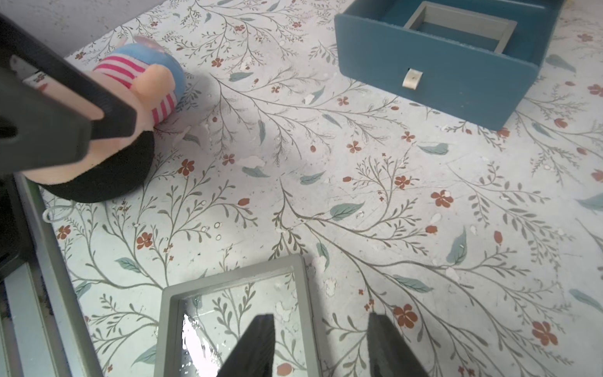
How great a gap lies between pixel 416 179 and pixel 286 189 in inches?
4.84

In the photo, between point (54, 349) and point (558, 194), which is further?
point (54, 349)

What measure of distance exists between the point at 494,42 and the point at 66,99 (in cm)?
40.0

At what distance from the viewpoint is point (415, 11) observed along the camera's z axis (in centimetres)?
31.1

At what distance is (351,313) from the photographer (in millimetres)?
194

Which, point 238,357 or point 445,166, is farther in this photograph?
point 445,166

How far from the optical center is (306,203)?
9.56 inches

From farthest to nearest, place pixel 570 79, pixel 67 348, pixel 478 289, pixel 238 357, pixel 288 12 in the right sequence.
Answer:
pixel 288 12 > pixel 570 79 > pixel 67 348 > pixel 478 289 > pixel 238 357

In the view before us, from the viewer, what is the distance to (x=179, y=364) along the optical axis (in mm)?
200

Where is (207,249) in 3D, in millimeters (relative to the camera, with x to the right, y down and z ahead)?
(-83, 50, 240)

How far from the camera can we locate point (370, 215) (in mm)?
226

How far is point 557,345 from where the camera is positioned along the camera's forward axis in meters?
0.160

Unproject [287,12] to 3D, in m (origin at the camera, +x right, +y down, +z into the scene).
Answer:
(-0.020, -0.255, 0.402)

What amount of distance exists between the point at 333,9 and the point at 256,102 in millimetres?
199

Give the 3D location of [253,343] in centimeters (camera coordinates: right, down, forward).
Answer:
(-1.4, 4.2, 7.9)

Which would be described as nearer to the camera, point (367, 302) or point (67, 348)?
point (367, 302)

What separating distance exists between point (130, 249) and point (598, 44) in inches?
20.94

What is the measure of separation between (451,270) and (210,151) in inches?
10.10

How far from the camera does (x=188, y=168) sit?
0.289 metres

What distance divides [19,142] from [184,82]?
266 mm

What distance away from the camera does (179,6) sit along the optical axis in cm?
47.2

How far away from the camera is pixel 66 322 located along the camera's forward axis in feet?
0.758

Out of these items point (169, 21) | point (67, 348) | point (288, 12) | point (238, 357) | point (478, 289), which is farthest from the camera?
point (169, 21)
